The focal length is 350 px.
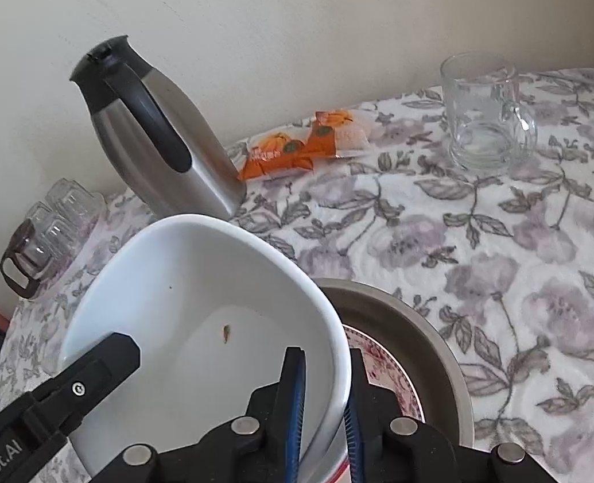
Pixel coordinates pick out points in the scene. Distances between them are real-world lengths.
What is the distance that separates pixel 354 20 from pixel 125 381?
526 millimetres

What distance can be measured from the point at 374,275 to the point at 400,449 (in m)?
0.257

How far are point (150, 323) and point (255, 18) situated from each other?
478 millimetres

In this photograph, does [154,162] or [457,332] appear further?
[154,162]

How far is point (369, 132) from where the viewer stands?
17.16 inches

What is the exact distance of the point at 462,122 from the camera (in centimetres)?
31.0

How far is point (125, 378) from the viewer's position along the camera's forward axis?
125 mm

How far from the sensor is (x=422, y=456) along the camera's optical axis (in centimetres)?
5.9

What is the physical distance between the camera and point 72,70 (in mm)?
490

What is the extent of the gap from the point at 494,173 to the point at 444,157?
0.209 ft

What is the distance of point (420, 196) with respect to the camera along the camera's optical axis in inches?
13.66

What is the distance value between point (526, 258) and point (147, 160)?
0.402 metres

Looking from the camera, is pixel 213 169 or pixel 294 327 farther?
pixel 213 169

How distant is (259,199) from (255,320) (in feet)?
1.074

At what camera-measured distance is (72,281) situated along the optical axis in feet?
1.770

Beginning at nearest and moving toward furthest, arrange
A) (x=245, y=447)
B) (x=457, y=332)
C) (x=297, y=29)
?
(x=245, y=447), (x=457, y=332), (x=297, y=29)

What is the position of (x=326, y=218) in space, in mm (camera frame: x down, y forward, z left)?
(-25, 383, -32)

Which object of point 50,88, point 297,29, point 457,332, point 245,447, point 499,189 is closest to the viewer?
point 245,447

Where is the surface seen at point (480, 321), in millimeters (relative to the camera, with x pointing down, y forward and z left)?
(62, 248, -146)

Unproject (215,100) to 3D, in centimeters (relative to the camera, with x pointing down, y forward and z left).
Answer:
(-23.9, 55.2, 13.9)

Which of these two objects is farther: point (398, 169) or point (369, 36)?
point (369, 36)

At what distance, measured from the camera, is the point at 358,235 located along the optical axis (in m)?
0.352

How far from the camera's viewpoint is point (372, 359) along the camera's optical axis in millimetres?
219
